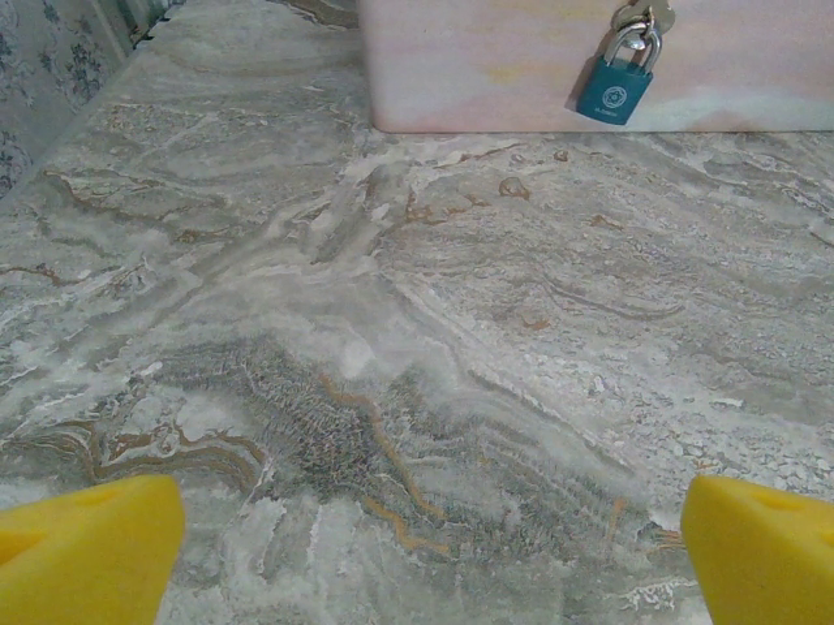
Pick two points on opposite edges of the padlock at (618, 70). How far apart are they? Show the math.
Real size ≈ 2.5 cm
Edge pixels: (597, 60), (648, 85)
Apparent size = √((648 − 597)² + (85 − 60)²) = 57 px
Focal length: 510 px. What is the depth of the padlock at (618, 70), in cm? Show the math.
Distance = focal length × real size ÷ apparent size = 510 × 2.5 ÷ 57 = 22.4 cm
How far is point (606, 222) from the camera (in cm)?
21.6
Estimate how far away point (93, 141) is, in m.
0.267
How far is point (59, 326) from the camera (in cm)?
19.4
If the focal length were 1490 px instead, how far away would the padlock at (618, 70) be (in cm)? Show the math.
Distance = focal length × real size ÷ apparent size = 1490 × 2.5 ÷ 57 = 65.4 cm
